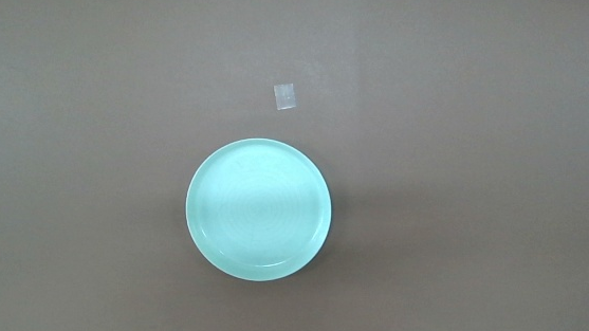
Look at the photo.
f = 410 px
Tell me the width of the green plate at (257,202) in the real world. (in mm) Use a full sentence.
The breadth of the green plate at (257,202) is about 186 millimeters.
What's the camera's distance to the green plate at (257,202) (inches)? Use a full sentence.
The green plate at (257,202) is at a depth of 21.0 inches.
